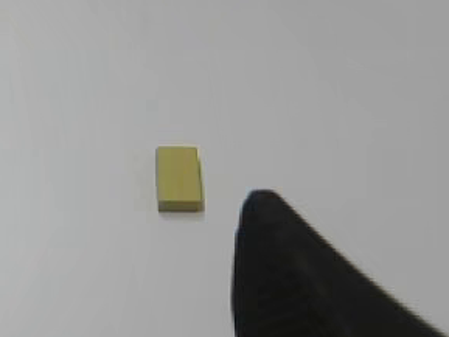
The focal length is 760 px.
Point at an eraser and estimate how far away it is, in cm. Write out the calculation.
Location: (179, 170)
Edge pixels: (180, 146), (180, 211)
Size in pixels = 211 − 146 = 65 px
Physical size ≈ 3.4 cm
Distance = focal length × physical size ÷ size in pixels = 760 × 3.4 ÷ 65 = 39.8 cm
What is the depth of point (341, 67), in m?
0.437
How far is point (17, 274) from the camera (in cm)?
35.5
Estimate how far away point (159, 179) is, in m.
0.377
